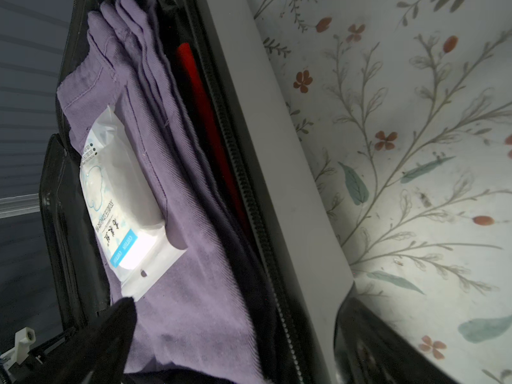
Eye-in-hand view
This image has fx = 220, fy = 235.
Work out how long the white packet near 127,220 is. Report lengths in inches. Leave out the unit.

6.0

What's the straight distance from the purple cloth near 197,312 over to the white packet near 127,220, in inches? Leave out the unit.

3.7

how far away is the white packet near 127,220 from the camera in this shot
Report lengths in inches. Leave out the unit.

7.4

